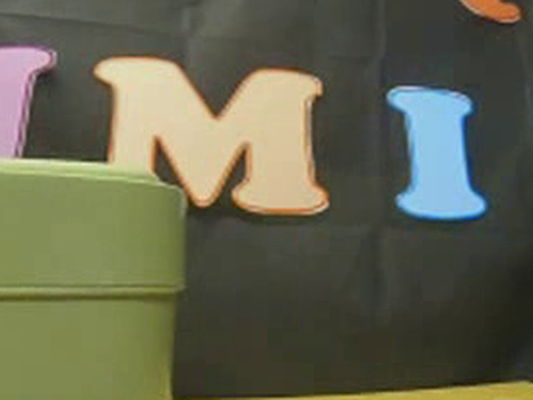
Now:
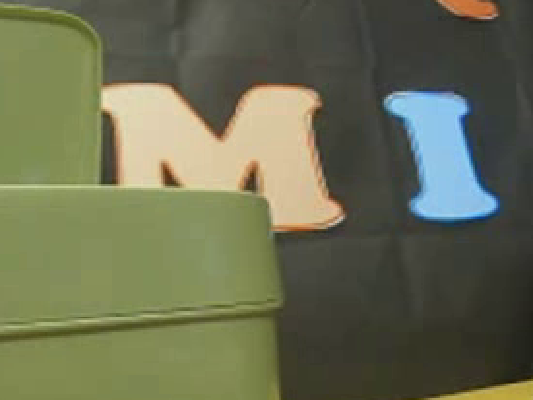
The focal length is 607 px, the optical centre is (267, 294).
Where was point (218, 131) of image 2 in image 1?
[215, 110]
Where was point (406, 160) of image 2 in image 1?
[400, 154]
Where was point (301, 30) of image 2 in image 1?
[316, 17]
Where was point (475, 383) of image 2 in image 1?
[435, 382]
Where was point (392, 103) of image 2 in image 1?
[395, 97]
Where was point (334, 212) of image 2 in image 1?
[319, 199]
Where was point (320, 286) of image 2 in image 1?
[295, 271]
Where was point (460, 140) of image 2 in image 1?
[458, 140]
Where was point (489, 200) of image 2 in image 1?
[478, 202]
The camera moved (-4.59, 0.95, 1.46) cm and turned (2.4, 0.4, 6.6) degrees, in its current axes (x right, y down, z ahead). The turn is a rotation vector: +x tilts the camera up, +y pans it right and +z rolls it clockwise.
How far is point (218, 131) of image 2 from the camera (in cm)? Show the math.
In image 1: (215, 110)
Lens distortion: too large to triangulate
Depth by eye ≈ 92.4 cm
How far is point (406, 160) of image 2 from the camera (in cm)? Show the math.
In image 1: (400, 154)
Lens distortion: too large to triangulate
Depth by eye ≈ 99.4 cm
